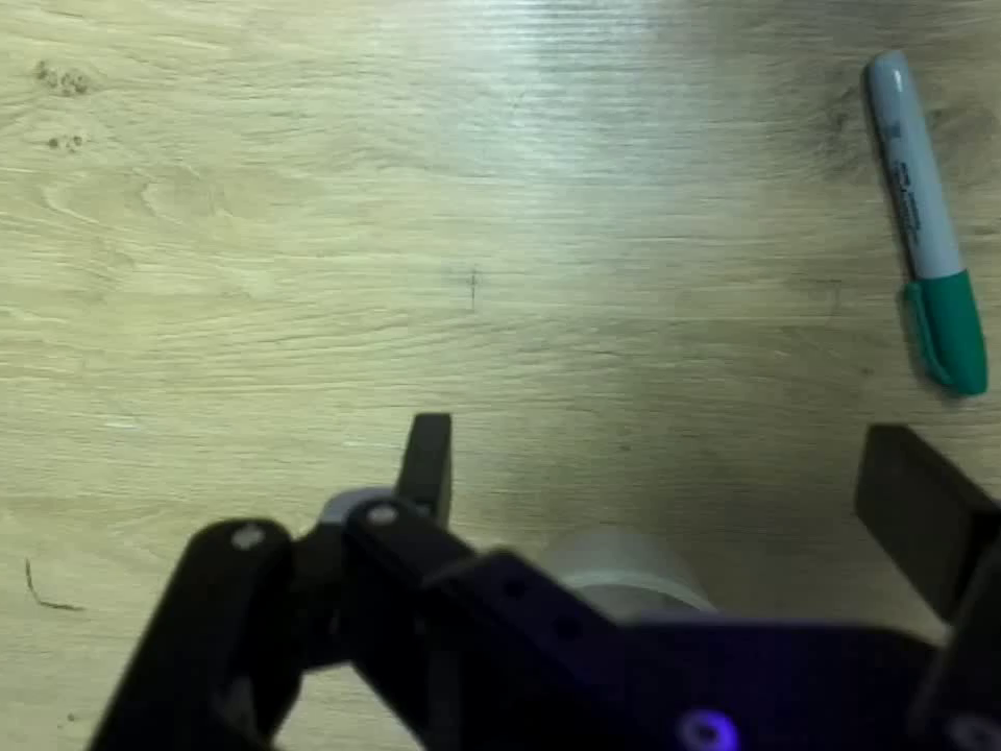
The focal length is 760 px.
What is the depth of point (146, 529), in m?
0.386
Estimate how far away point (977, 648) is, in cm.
8.2
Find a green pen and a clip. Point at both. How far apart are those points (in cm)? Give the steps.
Green pen: pixel (927, 224), depth: about 28.8 cm
Clip: pixel (924, 332), depth: about 30.2 cm
Offset across the image: about 4.0 cm
Depth offset = 30.2 - 28.8 = 1.4 cm
Straight-line distance = sqrt(offset across the image^2 + depth offset^2) = sqrt(4.0^2 + 1.4^2) = 4.2 cm
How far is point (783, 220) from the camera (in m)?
0.309
